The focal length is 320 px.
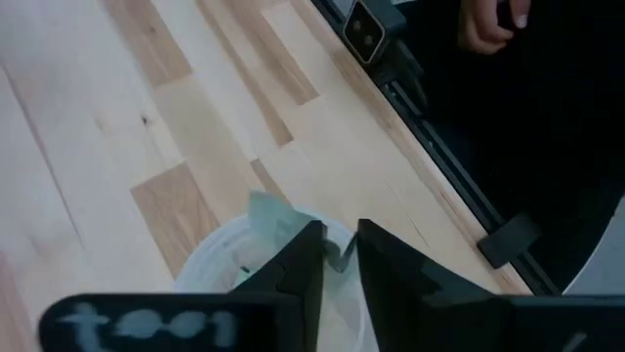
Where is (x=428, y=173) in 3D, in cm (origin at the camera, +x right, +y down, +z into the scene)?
(9.9, -0.6, 27.5)

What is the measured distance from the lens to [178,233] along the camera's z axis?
23.2 centimetres

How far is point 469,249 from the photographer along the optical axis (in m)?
0.26

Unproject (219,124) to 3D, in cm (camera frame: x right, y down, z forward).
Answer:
(-8.0, -4.6, 26.5)

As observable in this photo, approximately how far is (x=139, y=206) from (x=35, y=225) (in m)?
0.07

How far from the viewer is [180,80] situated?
0.900 ft

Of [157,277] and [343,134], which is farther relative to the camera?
[343,134]

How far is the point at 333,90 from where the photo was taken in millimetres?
291

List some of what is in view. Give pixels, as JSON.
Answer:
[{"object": "pale green Stevia packet", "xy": [269, 212]}]

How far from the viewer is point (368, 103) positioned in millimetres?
291

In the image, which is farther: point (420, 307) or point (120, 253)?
point (120, 253)

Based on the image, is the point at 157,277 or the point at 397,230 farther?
the point at 397,230

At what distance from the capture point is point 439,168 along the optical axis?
0.914ft

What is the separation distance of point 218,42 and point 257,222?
20.9 cm

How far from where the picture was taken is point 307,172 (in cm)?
26.1

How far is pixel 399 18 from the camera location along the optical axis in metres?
0.26

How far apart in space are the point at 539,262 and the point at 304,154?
0.22m

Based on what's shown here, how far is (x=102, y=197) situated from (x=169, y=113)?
0.271 feet
